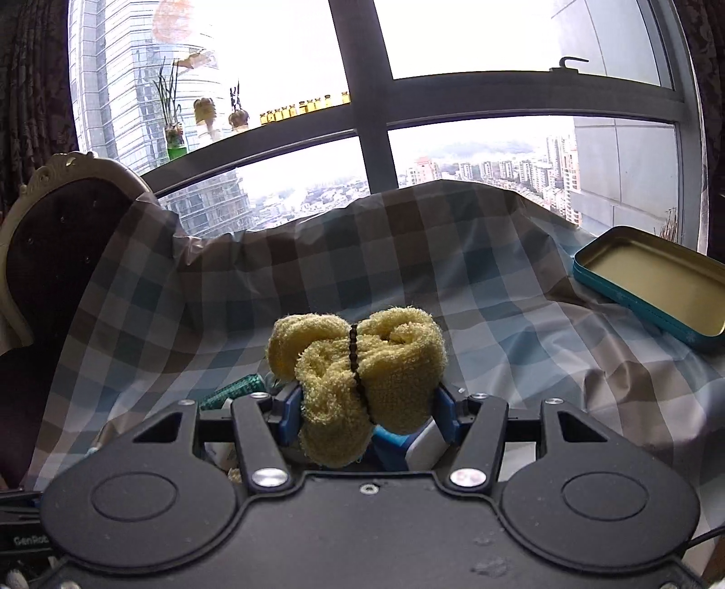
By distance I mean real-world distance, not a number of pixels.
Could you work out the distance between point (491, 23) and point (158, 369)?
118.3 centimetres

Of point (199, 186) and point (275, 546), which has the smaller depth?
point (275, 546)

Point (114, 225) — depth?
58.4 centimetres

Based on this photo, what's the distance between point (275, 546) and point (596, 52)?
125.2 centimetres

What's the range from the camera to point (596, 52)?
66.3 centimetres

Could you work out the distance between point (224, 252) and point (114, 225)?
28.4 centimetres

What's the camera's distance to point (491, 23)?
65.0 centimetres

